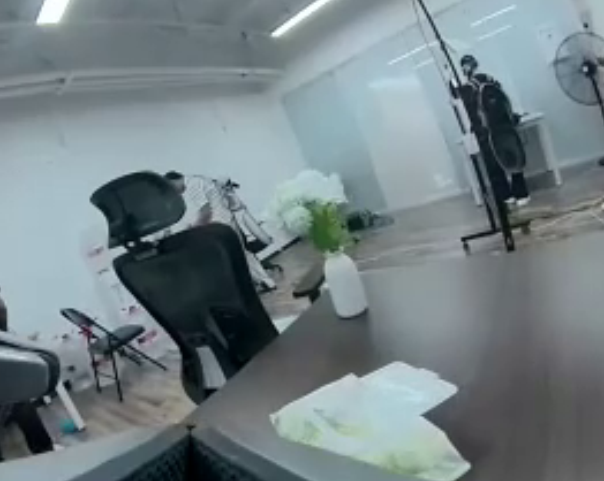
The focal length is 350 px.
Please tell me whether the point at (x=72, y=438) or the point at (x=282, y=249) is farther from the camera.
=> the point at (x=282, y=249)
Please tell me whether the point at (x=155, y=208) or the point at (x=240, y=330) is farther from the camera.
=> the point at (x=240, y=330)
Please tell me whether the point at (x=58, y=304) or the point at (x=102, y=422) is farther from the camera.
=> the point at (x=58, y=304)
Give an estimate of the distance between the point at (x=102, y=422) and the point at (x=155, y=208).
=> 6.2ft
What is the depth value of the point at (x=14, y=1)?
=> 6.9ft
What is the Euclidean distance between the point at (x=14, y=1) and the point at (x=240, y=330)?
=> 11.7ft
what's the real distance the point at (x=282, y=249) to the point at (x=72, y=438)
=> 12.7ft
